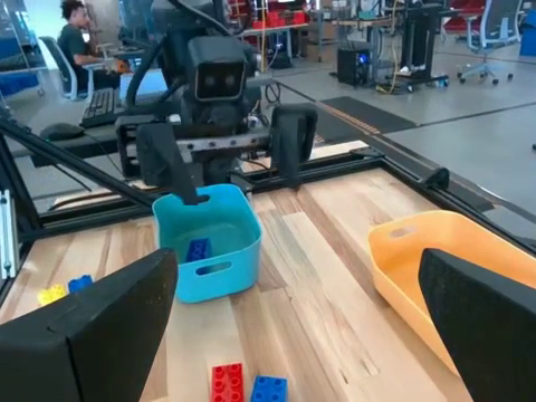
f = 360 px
which way should the gripper go, right or left, to give the red studded plastic brick located at x=228, y=375 more room?
(A) left (B) right
B
Which 3D move takes the blue studded plastic brick located at x=269, y=385 to the red studded plastic brick located at x=228, y=375, stated as camera left/right, up/down and forward/back distances?
(A) 0.04 meters to the left / 0.00 meters up / 0.02 meters forward (B) 0.04 meters to the right / 0.00 meters up / 0.02 meters forward
A
